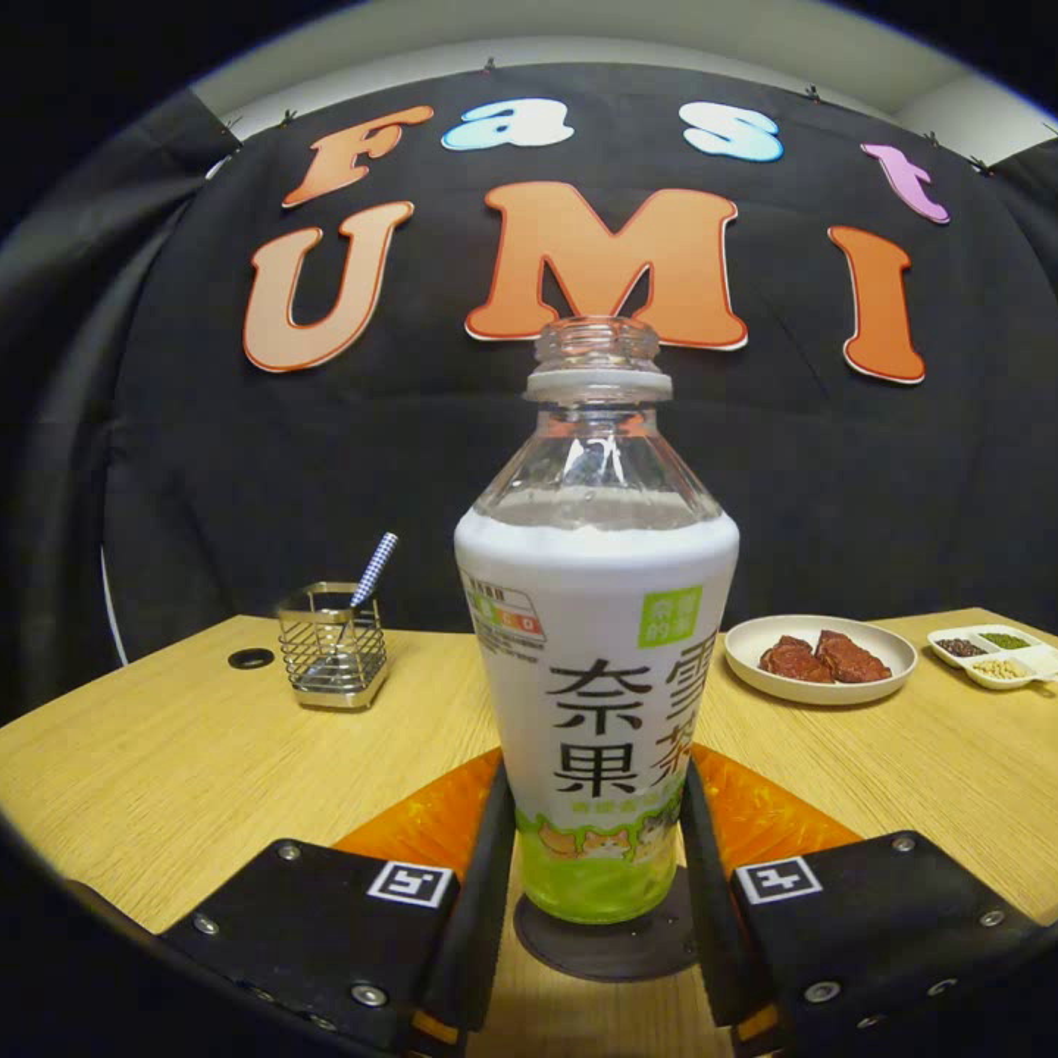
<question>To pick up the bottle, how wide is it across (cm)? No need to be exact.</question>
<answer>5cm.</answer>
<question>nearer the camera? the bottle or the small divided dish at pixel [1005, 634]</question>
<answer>The bottle.</answer>
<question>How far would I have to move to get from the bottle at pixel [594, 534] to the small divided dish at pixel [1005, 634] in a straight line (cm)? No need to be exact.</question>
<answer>63cm.</answer>
